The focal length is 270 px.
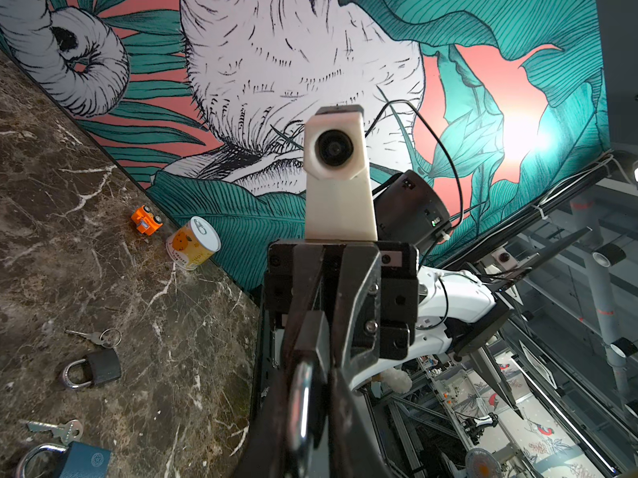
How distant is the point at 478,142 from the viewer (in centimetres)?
65.0

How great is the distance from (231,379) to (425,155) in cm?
60.0

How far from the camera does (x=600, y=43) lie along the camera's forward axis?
1.943ft

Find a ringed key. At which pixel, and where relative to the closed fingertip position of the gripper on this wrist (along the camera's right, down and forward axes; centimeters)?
(95, 335), offset (-24.7, 5.4, 19.9)

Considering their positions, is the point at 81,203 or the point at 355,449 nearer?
the point at 355,449

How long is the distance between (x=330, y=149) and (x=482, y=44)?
24.33 inches

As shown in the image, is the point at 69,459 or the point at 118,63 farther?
the point at 118,63

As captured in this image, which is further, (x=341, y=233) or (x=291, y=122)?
(x=291, y=122)

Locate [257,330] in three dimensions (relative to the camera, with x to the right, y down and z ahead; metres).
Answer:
(-0.138, 0.189, 0.599)

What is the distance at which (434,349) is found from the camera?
17.17 inches

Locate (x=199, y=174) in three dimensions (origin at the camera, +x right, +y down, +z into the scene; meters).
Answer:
(-0.271, -0.136, 0.590)

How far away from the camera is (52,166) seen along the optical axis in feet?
1.184

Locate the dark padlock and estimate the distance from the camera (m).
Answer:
(314, 337), 0.090 m

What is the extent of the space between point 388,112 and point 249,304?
20.13 inches

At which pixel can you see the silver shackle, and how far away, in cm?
[300, 407], 6.9 cm

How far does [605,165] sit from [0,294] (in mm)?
1155

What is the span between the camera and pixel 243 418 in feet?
1.379

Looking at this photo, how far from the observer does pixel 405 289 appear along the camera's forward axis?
6.85 inches

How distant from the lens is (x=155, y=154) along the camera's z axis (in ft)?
1.836

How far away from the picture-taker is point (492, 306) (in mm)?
409
